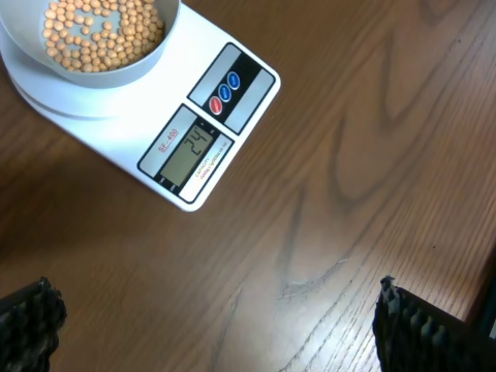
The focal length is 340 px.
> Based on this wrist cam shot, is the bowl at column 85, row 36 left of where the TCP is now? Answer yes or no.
Yes
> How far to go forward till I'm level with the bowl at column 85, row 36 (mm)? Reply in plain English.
In the pointing direction, the distance still to close between the jaws and the bowl at column 85, row 36 is 205 millimeters.
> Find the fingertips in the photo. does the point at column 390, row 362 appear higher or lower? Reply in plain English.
In the photo, the point at column 390, row 362 appears lower than the fingertips.
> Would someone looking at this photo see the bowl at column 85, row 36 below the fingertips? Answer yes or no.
No.
